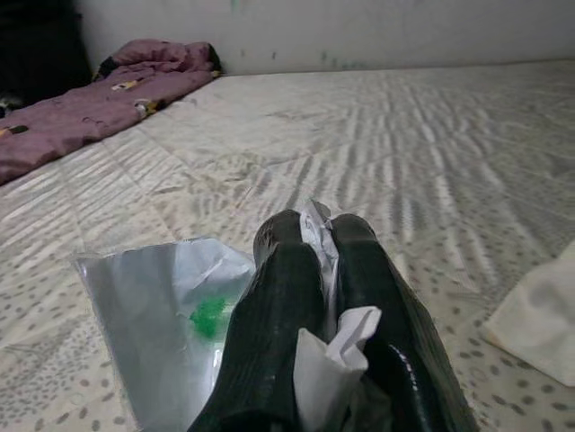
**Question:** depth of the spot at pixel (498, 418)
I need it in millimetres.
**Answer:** Around 231 mm.

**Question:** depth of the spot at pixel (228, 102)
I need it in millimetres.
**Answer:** Around 1028 mm.

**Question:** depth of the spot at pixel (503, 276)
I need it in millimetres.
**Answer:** Around 342 mm.

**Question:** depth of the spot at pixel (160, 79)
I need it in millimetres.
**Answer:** Around 1239 mm.

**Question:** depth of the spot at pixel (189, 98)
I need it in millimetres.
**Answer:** Around 1118 mm.

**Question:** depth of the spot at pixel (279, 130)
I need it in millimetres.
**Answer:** Around 775 mm.

